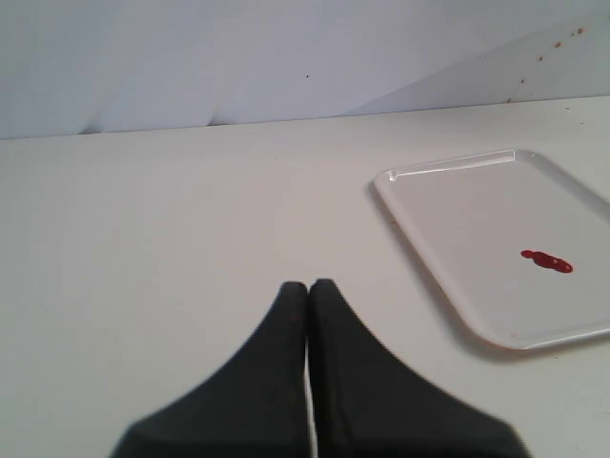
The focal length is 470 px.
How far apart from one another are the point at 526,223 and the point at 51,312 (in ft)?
1.322

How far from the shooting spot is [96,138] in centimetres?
62.6

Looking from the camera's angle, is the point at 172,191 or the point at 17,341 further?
the point at 172,191

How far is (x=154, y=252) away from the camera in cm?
42.3

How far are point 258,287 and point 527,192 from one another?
0.277m

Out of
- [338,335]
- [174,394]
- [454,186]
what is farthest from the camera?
[454,186]

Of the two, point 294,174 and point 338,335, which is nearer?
point 338,335

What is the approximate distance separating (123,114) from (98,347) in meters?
0.363

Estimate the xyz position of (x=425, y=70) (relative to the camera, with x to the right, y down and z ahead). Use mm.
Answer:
(159, -179, 613)

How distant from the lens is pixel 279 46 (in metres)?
0.574

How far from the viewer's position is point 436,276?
37.2 cm

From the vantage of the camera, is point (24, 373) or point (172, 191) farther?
point (172, 191)

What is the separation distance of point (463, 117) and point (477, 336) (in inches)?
14.77

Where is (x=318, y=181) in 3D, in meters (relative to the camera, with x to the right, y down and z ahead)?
(0.017, -0.028, 0.506)

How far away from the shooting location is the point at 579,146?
0.538 meters

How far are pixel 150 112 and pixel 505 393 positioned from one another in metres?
0.518

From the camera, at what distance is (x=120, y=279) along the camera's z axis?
0.398 meters

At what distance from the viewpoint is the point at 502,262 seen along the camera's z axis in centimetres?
37.9

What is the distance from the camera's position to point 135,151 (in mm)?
594

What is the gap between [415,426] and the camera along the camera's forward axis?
0.199ft

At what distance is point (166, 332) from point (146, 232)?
0.440 feet

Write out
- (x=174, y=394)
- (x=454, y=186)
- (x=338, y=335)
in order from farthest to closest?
(x=454, y=186) → (x=174, y=394) → (x=338, y=335)

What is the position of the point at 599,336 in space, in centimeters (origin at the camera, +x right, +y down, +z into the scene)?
(19.5, 8.5, 31.3)
